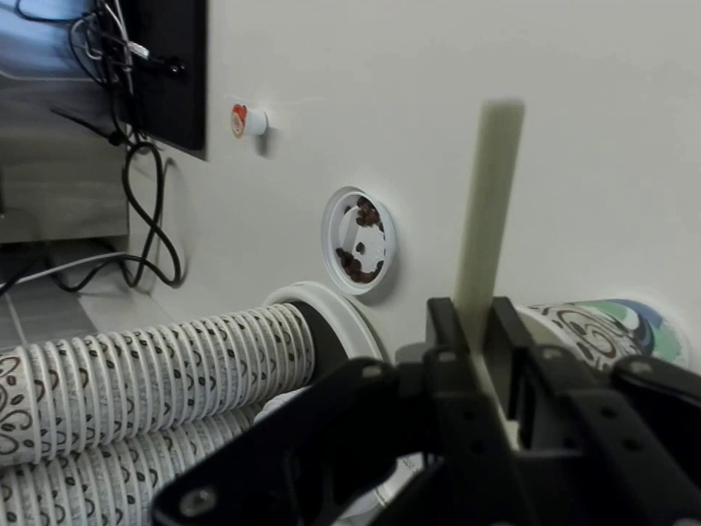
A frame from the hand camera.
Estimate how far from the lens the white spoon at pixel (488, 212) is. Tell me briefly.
Around 5.8 inches.
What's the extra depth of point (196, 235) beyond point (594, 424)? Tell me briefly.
My estimate is 28.8 inches.
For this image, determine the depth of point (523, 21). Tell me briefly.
Around 12.8 inches.
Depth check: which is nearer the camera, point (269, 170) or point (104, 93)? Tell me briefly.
Should be point (269, 170).
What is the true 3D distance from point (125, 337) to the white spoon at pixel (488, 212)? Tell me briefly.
It's about 15.7 inches.
